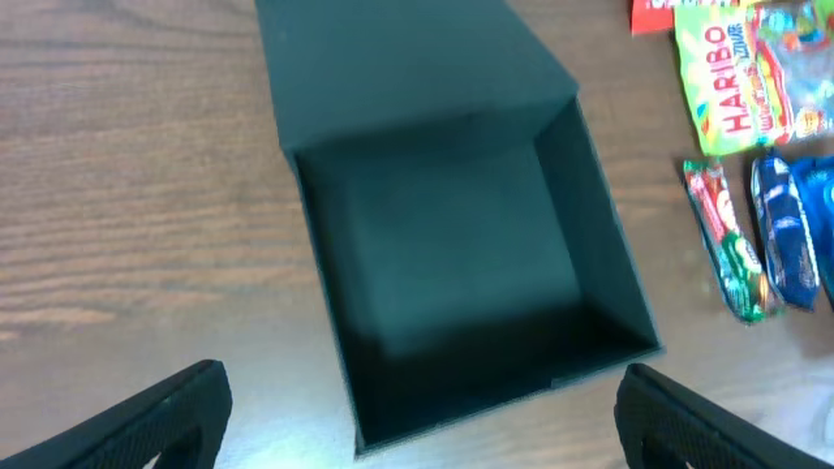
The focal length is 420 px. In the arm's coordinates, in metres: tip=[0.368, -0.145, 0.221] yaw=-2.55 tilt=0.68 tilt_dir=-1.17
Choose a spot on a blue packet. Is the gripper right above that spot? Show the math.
Blue packet: pixel (789, 240)
Spot straight below the gripper: (371, 343)
Gap right in the picture ~ 0.346 m
Gap up in the picture ~ 0.087 m
Picture right, in the arm's axes = (cos(yaw), sin(yaw)) = (cos(-2.55), sin(-2.55)) = (-0.830, -0.558)
Picture up, in the arm's axes = (-sin(yaw), cos(yaw)) = (0.558, -0.830)
Move = gap right * picture right + gap up * picture up = 0.346 * (-0.830, -0.558) + 0.087 * (0.558, -0.830) = (-0.239, -0.265) m
Goal = tip + move = (0.368, -0.145) + (-0.239, -0.265) = (0.129, -0.410) m
Distance to move = sqrt((-0.239)**2 + (-0.265)**2) = 0.357 m
Lined up (within 0.02 m)? 0.357 >= 0.02, so no
